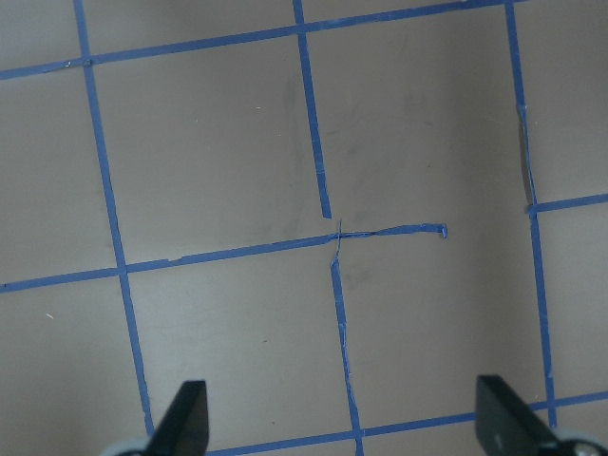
Operator: I need the actual distance from the spot at (41, 133) to the spot at (255, 200), not the on-screen one. I need it in cm. No need to be exact. Don't use digits.
Robot: Twenty-five centimetres
Operator: So how far away from us is the spot at (530, 404) in this picture in cm? No need to be exact. Don't use digits.
Robot: Fifty-three centimetres
Operator: What depth would a depth sensor at the camera report for the spot at (352, 37) in cm? No need to be exact. Don't use digits.
Robot: Forty-nine centimetres
Operator: How long would a straight line from the spot at (530, 404) to the spot at (78, 187) be in cm? No need to be exact. Don't use digits.
Robot: Fifty-nine centimetres
Operator: What's the z-distance of the spot at (78, 187) from the camera in cm? No need to be exact. Don't use digits.
Robot: Fifty centimetres
Operator: how far the spot at (352, 37) from the spot at (415, 270)
I need it in cm. No need to be exact. Don't use digits.
Robot: Twenty-seven centimetres
